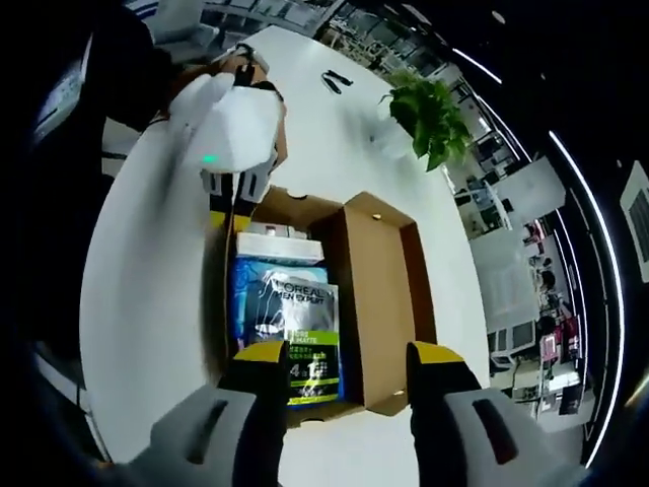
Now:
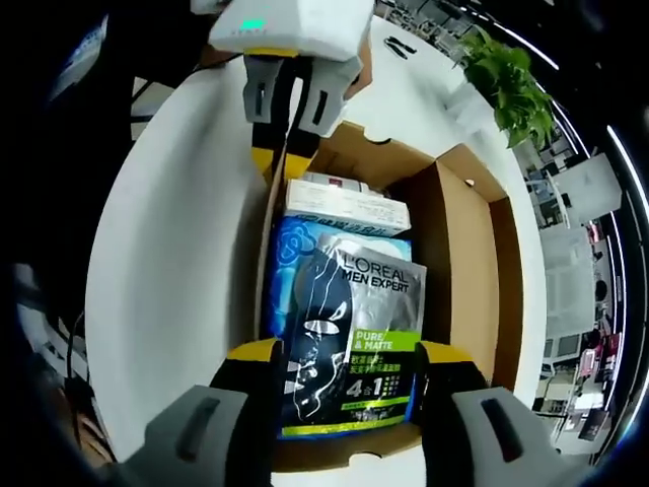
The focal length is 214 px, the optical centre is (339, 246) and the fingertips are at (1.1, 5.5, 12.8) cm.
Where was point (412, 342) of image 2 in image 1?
[333, 338]
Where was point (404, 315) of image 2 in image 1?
[323, 319]
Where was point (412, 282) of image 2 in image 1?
[326, 297]
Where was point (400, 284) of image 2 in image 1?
[317, 299]
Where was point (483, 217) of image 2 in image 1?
[392, 241]
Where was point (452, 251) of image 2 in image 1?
[357, 272]
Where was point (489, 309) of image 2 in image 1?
[400, 312]
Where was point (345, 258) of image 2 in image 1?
[277, 283]
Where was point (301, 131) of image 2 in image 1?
[242, 200]
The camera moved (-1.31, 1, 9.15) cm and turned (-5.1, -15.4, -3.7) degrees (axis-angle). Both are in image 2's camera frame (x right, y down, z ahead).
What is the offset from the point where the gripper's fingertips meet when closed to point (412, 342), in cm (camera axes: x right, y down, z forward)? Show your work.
In image 1: (333, 338)
Lens distortion: too large to triangulate
Depth by eye ~ 18.5 cm
Right of the camera ~ 7.1 cm
Down from the camera ~ 9.3 cm
Offset = (right, down, depth) - fingertips = (7.1, 9.3, 18.5) - (1.1, 5.5, 12.8) = (6.0, 3.8, 5.7) cm
If I closed now, would that point be between the fingertips? no
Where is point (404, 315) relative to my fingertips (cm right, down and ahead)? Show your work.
In image 1: (323, 319)
Lens distortion: too large to triangulate
Depth by eye ~ 18.7 cm
Right of the camera ~ 6.0 cm
Down from the camera ~ 6.4 cm
Offset = (right, down, depth) - fingertips = (6.0, 6.4, 18.7) - (1.1, 5.5, 12.8) = (4.9, 0.9, 5.9) cm
If I closed now, would that point be between the fingertips? no
